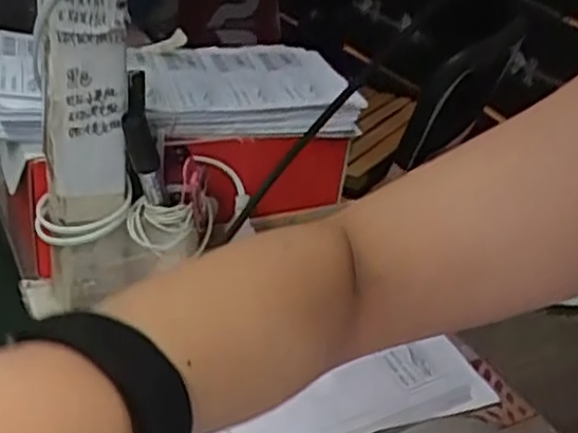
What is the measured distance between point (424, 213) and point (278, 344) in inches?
3.39

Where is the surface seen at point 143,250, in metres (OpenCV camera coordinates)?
(-0.094, 0.022, 0.471)

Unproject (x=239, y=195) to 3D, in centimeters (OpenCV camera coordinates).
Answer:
(-3.4, -1.4, 50.8)

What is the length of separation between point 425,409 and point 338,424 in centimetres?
6.1

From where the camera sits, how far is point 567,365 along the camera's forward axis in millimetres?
545

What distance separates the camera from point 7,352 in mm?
209

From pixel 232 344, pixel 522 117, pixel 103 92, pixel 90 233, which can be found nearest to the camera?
pixel 232 344

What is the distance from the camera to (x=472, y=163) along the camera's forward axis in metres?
0.316

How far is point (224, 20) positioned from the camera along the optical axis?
174.5 centimetres

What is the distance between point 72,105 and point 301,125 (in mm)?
181

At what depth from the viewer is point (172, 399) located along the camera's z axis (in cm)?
22.0

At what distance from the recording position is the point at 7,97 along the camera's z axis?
45.8cm

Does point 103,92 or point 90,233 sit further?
point 90,233

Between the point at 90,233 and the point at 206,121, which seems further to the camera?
the point at 206,121

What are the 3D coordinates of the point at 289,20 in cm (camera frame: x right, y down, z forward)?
(0.0, -58.8, 222.1)

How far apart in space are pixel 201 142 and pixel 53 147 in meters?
0.119

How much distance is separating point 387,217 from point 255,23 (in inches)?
66.15

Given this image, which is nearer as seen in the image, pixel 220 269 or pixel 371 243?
pixel 220 269

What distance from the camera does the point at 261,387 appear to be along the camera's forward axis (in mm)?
289

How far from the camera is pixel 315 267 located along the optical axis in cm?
30.5

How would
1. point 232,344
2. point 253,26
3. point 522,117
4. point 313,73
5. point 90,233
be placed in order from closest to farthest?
point 232,344, point 522,117, point 90,233, point 313,73, point 253,26

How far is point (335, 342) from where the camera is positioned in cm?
31.0

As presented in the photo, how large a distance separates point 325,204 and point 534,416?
224 millimetres
